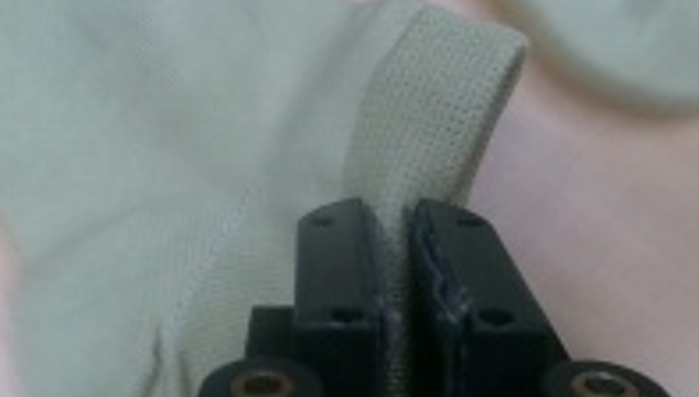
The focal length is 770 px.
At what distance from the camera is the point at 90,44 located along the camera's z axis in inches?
5.71

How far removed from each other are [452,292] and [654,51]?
9.4 cm

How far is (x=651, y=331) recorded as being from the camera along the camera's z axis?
13.3 centimetres

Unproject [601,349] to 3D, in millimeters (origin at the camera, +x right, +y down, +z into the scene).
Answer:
(42, 26, 131)

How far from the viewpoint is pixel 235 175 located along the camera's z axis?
0.13 metres

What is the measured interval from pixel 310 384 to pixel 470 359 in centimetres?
1.6

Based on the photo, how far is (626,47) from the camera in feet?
0.51

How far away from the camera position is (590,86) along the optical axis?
152 mm

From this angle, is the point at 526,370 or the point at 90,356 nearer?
the point at 526,370

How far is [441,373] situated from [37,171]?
0.09 m

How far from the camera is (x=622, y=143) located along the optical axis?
147mm

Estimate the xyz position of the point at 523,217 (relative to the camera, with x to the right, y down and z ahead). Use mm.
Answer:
(31, 4, 141)

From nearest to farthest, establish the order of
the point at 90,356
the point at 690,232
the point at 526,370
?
1. the point at 526,370
2. the point at 90,356
3. the point at 690,232

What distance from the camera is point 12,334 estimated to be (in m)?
0.13

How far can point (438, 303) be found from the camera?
84 mm

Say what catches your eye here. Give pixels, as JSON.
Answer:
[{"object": "ribbed cuff", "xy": [431, 90]}]

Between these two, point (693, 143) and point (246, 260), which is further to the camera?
point (693, 143)
